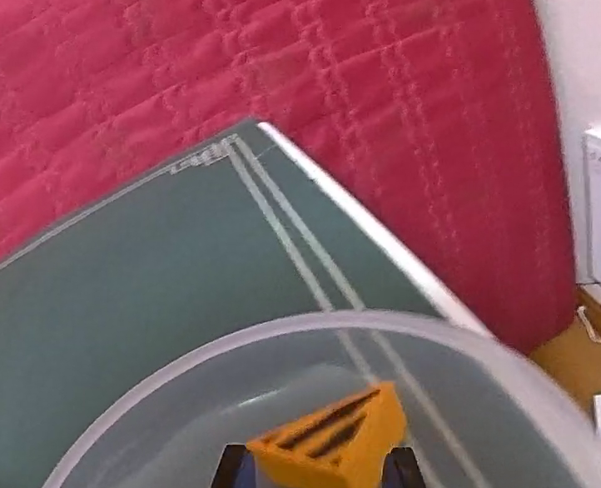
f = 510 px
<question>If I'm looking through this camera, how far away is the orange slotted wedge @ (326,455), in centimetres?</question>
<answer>Depth: 16.0 cm.</answer>
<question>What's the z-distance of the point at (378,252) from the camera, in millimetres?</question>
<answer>The point at (378,252) sits about 304 mm away.</answer>
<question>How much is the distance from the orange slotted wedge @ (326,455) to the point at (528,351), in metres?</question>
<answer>Looks like 0.995 m.</answer>
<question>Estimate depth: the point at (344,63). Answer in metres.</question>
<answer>0.683 m from the camera.</answer>
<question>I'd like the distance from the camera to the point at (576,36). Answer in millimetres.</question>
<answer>Roughly 690 mm.</answer>
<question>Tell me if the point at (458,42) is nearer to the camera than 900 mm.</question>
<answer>Yes</answer>
